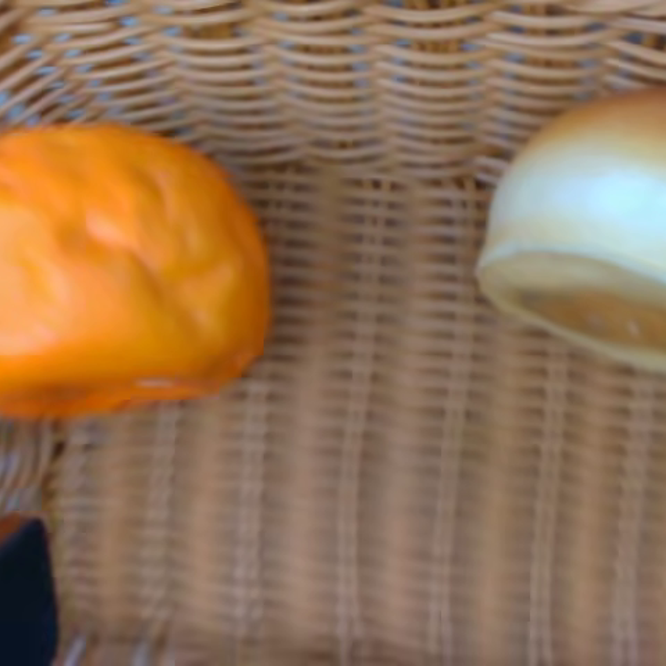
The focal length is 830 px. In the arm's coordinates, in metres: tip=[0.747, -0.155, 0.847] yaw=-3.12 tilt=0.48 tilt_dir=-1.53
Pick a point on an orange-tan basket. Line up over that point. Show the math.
Orange-tan basket: at (366, 459)
Spot straight below the gripper: (372, 486)
Error right in the image ≈ -0.002 m
Error up in the image ≈ 0.007 m
Image right, in the arm's axes = (cos(yaw), sin(yaw)) = (cos(-3.12), sin(-3.12)) = (-1.000, -0.022)
Image up, in the arm's axes = (-sin(yaw), cos(yaw)) = (0.022, -1.000)
Move = error right × image right + error up × image up = -0.002 × (-1.000, -0.022) + 0.007 × (0.022, -1.000) = (0.002, -0.007) m
Target = tip + move = (0.747, -0.155) + (0.002, -0.007) = (0.749, -0.162) m
Length of the move = √(0.002² + (-0.007)²) = 0.007 m
Already lined up (within 0.02 m)? 0.007 < 0.02, so yes
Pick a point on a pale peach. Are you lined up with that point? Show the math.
Pale peach: at (644, 229)
Spot straight below the gripper: (372, 486)
Error right in the image ≈ 0.051 m
Error up in the image ≈ 0.055 m
Image right, in the arm's axes = (cos(yaw), sin(yaw)) = (cos(-3.12), sin(-3.12)) = (-1.000, -0.022)
Image up, in the arm's axes = (-sin(yaw), cos(yaw)) = (0.022, -1.000)
Move = error right × image right + error up × image up = 0.051 × (-1.000, -0.022) + 0.055 × (0.022, -1.000) = (-0.050, -0.056) m
Target = tip + move = (0.747, -0.155) + (-0.050, -0.056) = (0.697, -0.211) m
Length of the move = √((-0.050)² + (-0.056)²) = 0.075 m
Lined up (within 0.02 m)? 0.075 ≥ 0.02, so no
